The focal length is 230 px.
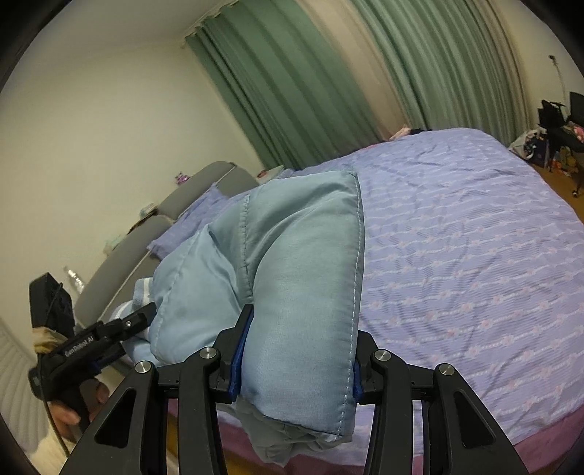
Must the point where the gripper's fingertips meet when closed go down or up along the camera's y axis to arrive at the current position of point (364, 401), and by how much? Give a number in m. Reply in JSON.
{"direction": "down", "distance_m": 0.019}

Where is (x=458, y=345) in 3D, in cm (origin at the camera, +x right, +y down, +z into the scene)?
(32.6, 18.5, 32.8)

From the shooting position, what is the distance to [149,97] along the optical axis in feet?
4.617

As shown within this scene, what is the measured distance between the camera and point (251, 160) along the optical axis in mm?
2601

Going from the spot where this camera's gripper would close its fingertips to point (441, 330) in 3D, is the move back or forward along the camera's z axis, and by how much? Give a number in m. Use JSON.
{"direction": "forward", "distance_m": 0.243}

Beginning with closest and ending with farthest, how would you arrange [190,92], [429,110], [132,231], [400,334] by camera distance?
[400,334], [132,231], [429,110], [190,92]

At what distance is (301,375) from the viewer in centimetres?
7.7

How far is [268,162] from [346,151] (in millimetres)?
944

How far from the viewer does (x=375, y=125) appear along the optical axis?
6.262 ft

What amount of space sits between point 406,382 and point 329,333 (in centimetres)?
3.7

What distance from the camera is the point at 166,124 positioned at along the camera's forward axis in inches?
62.98

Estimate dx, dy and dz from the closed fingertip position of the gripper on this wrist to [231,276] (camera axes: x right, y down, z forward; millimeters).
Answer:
(-42, -20, 15)

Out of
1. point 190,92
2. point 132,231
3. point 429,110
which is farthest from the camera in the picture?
point 190,92

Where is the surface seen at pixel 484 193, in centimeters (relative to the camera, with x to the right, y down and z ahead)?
(66.8, -20.2, 56.1)

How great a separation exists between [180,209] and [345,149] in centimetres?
176.5

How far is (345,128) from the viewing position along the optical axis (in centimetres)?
205.9

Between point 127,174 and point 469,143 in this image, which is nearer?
point 469,143

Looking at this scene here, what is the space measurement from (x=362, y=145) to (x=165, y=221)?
6.603ft

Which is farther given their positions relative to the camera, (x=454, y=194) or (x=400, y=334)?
(x=454, y=194)

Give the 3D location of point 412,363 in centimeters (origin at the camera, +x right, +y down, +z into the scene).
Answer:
(23.5, 22.1, 36.0)

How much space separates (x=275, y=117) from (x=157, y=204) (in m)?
1.516

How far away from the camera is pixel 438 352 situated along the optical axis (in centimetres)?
34.4

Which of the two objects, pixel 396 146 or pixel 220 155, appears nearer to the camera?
pixel 396 146

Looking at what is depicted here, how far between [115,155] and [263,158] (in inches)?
68.29

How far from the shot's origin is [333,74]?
165.8cm

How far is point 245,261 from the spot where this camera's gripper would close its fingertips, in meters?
0.044

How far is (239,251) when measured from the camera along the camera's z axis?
14.2 cm
